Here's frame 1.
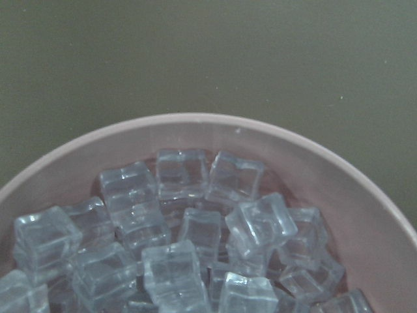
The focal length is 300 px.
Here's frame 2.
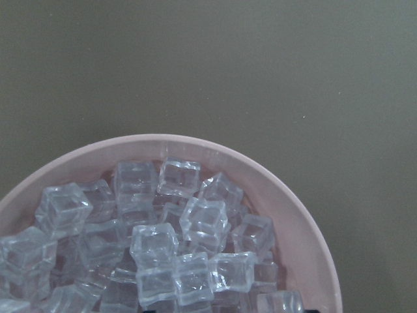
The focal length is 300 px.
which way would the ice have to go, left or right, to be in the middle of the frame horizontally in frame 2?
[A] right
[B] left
[A] right
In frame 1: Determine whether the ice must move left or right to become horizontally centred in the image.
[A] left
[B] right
[B] right
